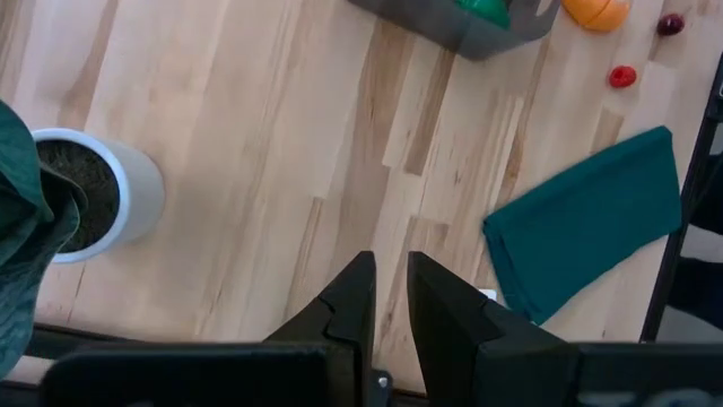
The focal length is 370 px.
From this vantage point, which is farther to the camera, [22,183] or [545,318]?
[545,318]

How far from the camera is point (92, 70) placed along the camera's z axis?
31.8 cm

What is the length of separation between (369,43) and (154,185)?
0.781ft

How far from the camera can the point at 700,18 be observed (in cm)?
42.1

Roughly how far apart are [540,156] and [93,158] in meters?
0.409

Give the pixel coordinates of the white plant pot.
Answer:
[92, 197]

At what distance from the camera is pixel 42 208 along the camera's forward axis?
0.193m

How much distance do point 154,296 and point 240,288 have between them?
7.7 centimetres

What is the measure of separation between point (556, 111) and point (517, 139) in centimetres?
5.6

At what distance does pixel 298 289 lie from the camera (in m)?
0.360

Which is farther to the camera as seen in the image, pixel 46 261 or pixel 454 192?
pixel 454 192

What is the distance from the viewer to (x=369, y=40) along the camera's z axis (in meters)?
0.358

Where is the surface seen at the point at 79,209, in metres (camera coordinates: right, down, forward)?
(-0.181, 0.002, 0.231)

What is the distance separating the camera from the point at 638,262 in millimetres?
425

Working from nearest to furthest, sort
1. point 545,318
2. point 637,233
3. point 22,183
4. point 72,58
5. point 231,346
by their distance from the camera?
point 231,346 → point 22,183 → point 72,58 → point 545,318 → point 637,233

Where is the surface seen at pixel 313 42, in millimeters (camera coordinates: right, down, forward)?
(-48, -157, 349)

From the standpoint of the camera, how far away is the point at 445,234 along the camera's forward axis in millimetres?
383

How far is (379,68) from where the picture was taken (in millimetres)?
361
